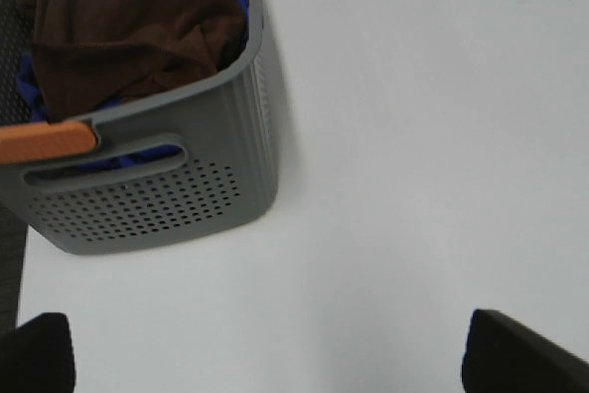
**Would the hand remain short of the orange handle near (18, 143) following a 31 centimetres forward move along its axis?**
no

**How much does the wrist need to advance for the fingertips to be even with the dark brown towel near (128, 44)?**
approximately 36.8 centimetres

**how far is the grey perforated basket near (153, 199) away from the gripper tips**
approximately 29.9 centimetres

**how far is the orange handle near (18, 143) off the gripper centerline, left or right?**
left 15.6 centimetres

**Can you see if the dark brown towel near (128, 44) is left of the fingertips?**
yes

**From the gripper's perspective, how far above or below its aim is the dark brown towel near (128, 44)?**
up 6.0 centimetres

